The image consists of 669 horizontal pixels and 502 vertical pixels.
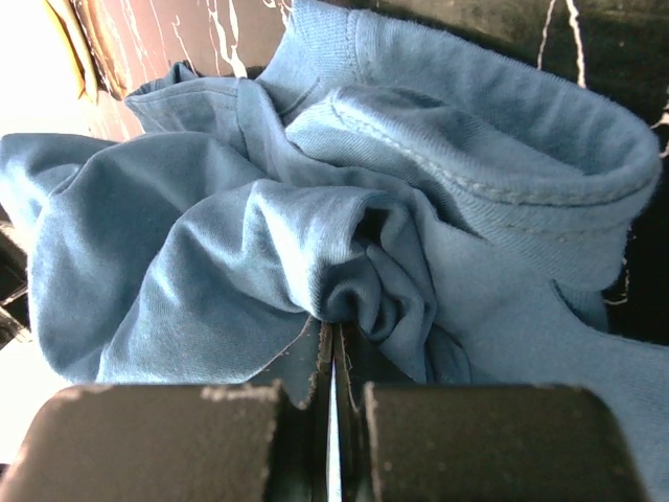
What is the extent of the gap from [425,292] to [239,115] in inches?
3.95

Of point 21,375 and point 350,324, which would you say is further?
point 21,375

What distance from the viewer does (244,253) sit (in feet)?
0.388

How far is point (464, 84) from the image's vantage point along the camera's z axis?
0.283ft

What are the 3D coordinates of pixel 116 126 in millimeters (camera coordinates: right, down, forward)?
(-235, -137, 429)

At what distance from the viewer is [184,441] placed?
31mm

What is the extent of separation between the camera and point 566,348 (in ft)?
0.285

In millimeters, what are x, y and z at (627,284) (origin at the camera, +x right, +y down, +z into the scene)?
(58, 6, 81)

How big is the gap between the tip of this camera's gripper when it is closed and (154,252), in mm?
72

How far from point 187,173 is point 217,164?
0.040ft

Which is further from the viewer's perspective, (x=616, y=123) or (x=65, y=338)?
(x=65, y=338)

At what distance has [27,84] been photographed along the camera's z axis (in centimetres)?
56.0

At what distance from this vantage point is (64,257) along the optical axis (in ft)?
0.485

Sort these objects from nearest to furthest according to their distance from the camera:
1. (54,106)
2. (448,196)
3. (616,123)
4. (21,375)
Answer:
(616,123)
(448,196)
(54,106)
(21,375)

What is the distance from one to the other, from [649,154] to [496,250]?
3.1 centimetres

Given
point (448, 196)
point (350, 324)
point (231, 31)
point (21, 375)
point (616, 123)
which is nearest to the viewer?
point (616, 123)

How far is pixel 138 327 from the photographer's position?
0.429 ft

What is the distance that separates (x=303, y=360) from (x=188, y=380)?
0.178ft

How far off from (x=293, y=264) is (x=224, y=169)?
6.7cm

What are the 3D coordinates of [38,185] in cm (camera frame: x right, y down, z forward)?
(-11.3, -2.6, 15.2)

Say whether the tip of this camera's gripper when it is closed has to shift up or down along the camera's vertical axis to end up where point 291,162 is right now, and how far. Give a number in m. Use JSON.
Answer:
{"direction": "up", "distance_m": 0.048}

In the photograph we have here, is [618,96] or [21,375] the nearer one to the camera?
[618,96]

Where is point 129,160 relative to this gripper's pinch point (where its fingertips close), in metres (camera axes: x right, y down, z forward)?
(-0.076, -0.055, 0.003)

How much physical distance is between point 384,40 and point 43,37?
0.449 metres

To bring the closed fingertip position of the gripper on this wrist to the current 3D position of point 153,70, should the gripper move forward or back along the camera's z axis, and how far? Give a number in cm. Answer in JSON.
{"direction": "forward", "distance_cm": 11.1}

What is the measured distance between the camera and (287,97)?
0.138 m

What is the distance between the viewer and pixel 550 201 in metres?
0.071
